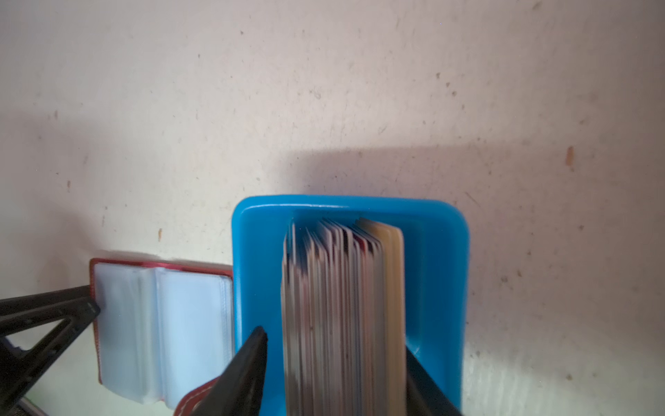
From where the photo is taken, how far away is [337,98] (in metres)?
0.130

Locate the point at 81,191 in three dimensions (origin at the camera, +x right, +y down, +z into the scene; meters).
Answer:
(-0.215, -0.013, 0.211)

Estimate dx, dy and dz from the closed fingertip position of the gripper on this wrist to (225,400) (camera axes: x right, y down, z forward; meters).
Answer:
(-0.023, -0.003, -0.034)

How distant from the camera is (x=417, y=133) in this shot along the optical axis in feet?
0.386

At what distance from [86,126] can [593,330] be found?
356 mm

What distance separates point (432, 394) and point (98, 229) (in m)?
0.267

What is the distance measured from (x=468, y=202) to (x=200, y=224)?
0.166 m

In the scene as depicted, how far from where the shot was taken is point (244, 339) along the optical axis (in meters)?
0.094

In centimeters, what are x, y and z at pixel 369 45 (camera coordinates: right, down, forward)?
(2.7, -8.0, 12.4)

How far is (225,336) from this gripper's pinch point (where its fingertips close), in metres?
0.091

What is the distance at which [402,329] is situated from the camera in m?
0.062

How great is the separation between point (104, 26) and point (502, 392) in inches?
13.90

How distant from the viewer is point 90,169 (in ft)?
0.671

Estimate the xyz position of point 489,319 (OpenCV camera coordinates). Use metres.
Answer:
(0.081, 0.050, 0.110)

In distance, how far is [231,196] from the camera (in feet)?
0.512

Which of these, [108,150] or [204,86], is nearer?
[204,86]

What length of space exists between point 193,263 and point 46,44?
9.93 inches

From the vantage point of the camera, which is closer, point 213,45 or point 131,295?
point 213,45

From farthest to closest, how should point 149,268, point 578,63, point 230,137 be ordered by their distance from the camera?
point 149,268 → point 230,137 → point 578,63

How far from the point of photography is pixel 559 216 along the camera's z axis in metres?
0.100

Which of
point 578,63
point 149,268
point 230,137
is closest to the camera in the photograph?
point 578,63

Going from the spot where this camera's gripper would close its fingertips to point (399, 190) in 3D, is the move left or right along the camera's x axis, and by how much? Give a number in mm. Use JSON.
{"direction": "right", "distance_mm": 43}

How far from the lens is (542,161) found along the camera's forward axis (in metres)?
0.102

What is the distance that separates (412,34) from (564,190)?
96mm

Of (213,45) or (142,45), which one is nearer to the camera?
(213,45)

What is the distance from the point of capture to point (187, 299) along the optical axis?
0.537 feet

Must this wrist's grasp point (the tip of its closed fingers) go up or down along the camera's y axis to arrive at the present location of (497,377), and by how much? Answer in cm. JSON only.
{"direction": "down", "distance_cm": 2.5}
